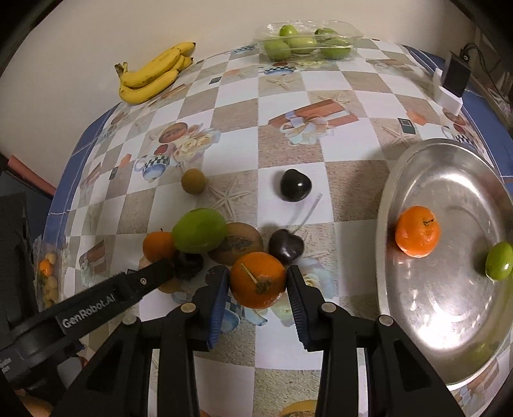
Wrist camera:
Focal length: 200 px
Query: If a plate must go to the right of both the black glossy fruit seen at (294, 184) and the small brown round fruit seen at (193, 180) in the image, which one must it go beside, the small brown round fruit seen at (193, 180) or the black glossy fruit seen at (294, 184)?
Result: The black glossy fruit
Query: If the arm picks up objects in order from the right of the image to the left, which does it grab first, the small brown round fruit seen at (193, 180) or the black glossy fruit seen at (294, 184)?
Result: The black glossy fruit
